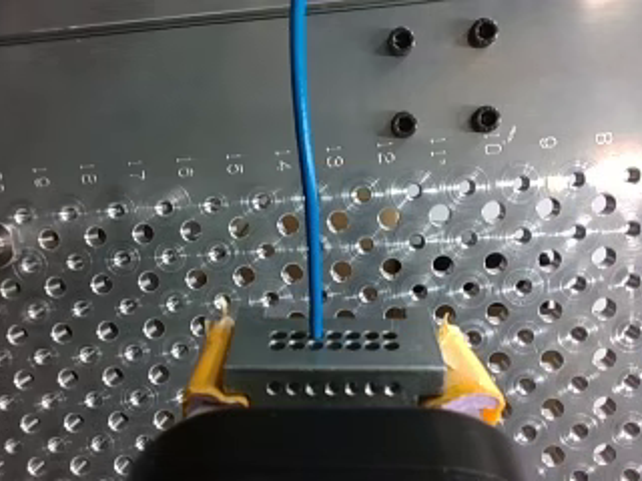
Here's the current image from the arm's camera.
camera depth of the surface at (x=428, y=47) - 8.9 in.
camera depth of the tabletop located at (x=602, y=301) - 9.2 in.
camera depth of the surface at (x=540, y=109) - 8.9 in.
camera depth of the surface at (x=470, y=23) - 8.8 in.
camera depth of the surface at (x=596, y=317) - 9.2 in.
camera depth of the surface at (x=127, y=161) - 9.6 in.
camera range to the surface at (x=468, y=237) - 9.2 in.
